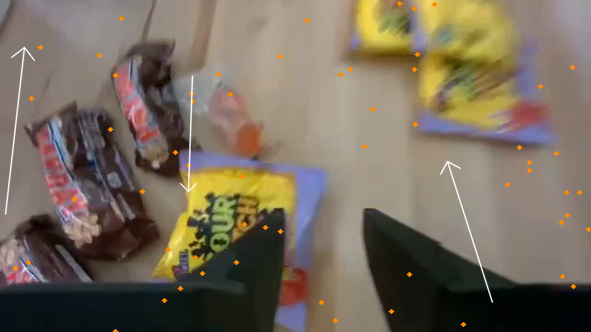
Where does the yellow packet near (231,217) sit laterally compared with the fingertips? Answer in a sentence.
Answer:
Compared with the fingertips, the yellow packet near (231,217) sits off to the side by 43 mm left.
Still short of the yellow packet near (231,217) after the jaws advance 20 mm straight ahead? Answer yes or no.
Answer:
yes
